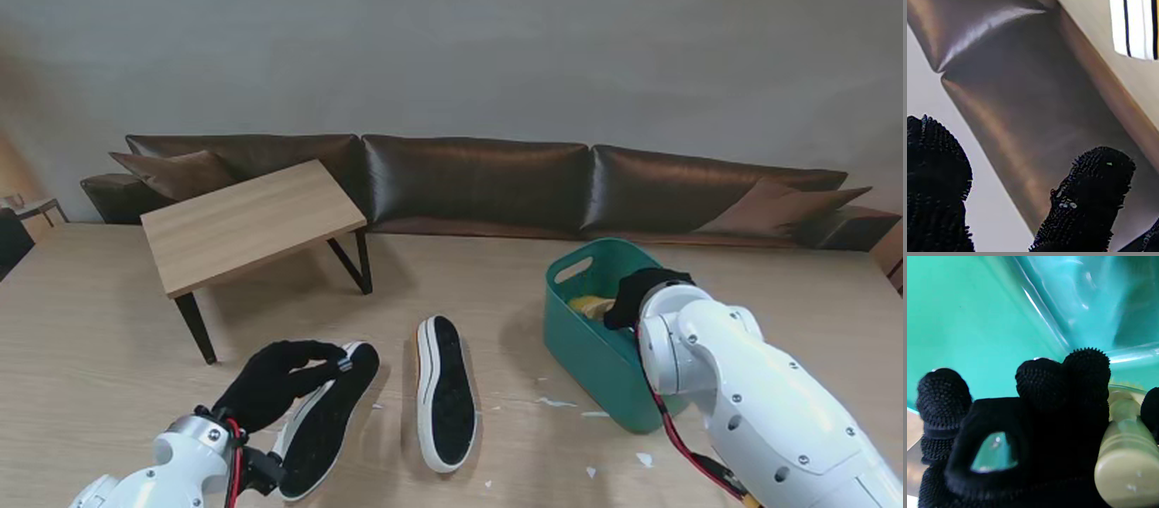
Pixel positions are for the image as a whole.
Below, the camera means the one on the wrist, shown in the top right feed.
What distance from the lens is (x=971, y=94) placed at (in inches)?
26.09

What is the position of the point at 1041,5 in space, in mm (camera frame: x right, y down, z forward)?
(16, -197, 693)

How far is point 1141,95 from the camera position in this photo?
0.56 metres

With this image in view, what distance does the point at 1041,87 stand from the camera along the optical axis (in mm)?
647

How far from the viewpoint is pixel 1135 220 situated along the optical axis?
1.760 feet

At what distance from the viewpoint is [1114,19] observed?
0.30 m

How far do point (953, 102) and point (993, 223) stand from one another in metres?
0.19

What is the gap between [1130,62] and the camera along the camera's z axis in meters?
0.54

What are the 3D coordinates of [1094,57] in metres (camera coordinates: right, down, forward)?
(0.098, -0.106, 0.648)

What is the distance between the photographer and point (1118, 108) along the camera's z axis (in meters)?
0.61

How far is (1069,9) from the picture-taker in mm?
672

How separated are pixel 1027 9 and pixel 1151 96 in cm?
27.6

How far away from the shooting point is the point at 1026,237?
0.57 meters

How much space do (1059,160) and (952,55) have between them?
24.6 cm

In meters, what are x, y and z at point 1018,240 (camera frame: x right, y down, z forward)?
(-0.017, 0.154, 0.574)
